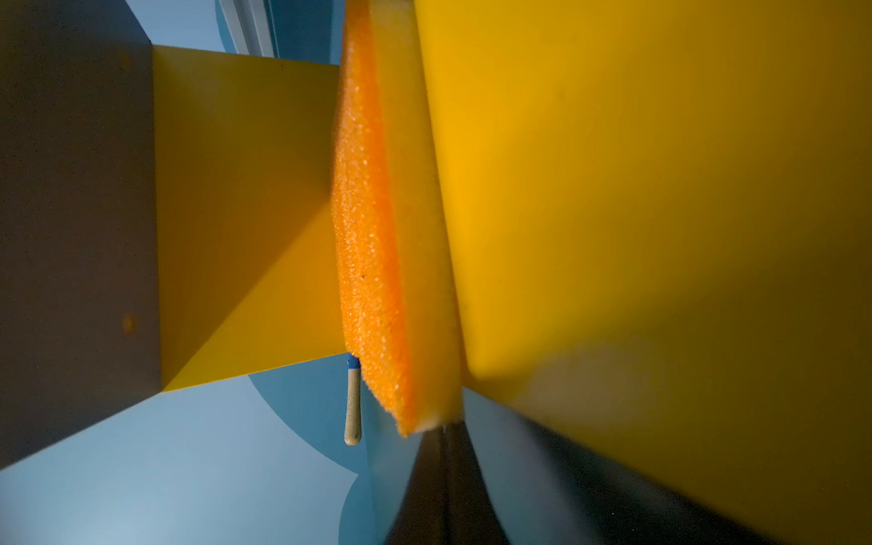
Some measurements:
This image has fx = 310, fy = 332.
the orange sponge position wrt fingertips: Left by 0.9cm, up by 3.6cm, forward by 0.2cm
